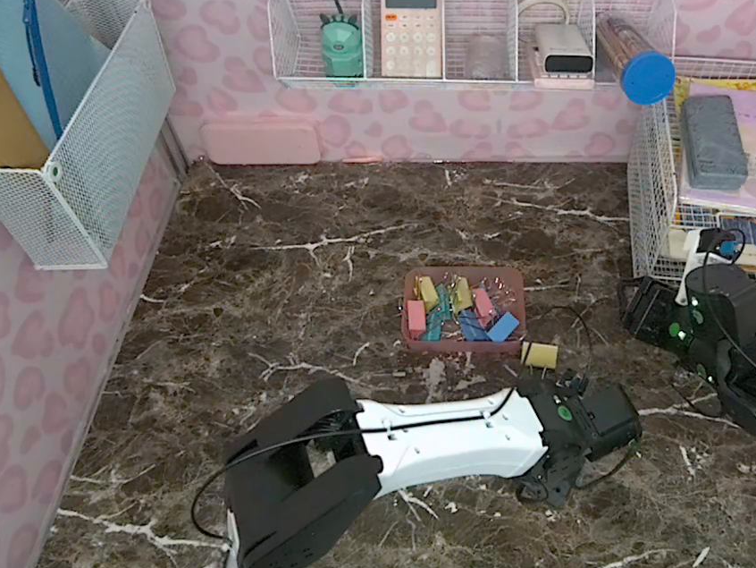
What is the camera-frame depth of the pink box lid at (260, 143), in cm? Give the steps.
Edges: (200, 143), (321, 143)
True span: about 22.2 cm
Span in the image = 321 - 200 = 121 px
Focal length: about 670 px
Depth = focal length * true span / span in the image = 670 * 22.2 / 121 = 122.9 cm
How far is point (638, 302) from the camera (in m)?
0.746
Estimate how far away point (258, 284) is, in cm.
106.8
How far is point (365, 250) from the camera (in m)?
1.109
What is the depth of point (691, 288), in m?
0.627
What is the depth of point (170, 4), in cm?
102.8
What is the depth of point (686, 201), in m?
0.889
